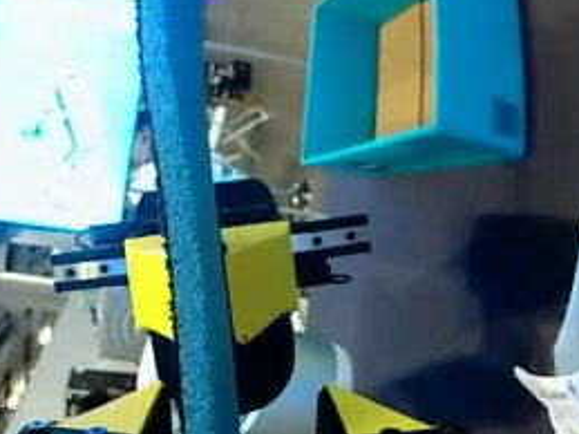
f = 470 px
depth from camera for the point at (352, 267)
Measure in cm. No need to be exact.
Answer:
Maybe 88 cm.
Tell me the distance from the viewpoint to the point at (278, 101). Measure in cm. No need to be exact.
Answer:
396 cm from the camera.
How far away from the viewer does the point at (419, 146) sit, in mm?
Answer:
535 mm or so.
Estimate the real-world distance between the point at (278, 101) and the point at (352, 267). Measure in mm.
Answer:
Just about 3264 mm.
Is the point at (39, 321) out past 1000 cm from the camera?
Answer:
no
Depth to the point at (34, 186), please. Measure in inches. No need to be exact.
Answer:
67 in.
